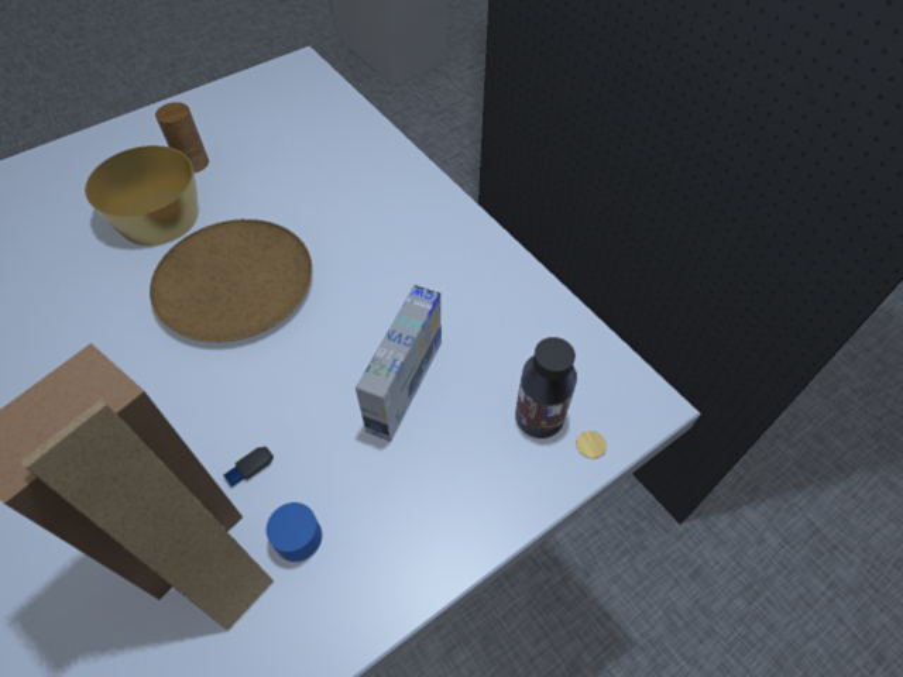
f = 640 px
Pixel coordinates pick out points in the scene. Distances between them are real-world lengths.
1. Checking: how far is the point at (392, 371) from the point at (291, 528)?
~5.3 inches.
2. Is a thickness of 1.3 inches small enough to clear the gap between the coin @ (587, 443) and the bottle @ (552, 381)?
No.
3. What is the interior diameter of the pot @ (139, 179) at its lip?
~4.0 inches.
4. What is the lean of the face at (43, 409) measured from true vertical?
~90°.
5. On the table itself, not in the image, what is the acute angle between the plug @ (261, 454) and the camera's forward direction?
~49°.
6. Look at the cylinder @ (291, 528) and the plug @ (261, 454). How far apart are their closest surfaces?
~1.8 inches.
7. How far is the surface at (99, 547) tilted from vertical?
~0°.
